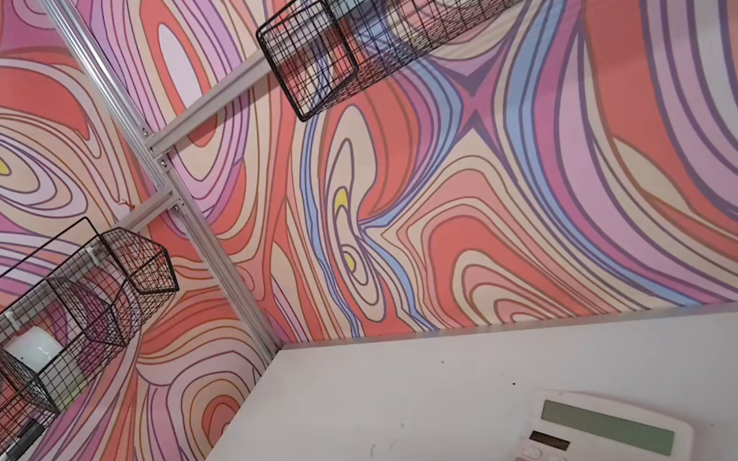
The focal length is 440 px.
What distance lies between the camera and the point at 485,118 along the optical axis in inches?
23.49

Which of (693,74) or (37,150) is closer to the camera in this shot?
(693,74)

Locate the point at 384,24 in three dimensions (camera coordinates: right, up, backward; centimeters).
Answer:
(0.9, 22.3, -57.0)

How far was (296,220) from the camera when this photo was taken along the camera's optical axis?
76.3cm

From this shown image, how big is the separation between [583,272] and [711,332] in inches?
4.99

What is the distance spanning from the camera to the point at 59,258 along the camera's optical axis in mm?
592

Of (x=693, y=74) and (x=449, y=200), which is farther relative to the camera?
(x=449, y=200)

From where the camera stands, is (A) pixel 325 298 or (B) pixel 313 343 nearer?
(A) pixel 325 298

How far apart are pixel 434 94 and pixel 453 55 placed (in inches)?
1.73

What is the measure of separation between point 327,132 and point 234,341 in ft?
1.456

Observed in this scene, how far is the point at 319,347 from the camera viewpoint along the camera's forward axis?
2.718 ft

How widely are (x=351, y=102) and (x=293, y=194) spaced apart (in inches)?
6.90

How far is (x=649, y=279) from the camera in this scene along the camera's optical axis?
615 millimetres

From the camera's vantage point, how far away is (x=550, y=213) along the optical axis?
62.0 centimetres

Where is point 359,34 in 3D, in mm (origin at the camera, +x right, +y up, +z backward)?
(-19, 219, -579)

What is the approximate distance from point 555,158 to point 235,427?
594 millimetres

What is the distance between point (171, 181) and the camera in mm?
790

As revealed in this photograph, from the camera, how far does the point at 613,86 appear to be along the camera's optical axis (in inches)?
21.45

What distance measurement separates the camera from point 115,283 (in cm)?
64.7

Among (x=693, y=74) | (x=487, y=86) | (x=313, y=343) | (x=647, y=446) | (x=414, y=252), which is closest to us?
(x=647, y=446)

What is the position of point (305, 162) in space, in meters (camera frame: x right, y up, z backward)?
(-0.104, 0.099, -0.708)

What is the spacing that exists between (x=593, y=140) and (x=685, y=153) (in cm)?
7.5

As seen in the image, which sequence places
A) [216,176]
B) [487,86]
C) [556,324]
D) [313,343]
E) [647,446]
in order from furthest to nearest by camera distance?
[313,343] > [216,176] > [556,324] > [487,86] > [647,446]
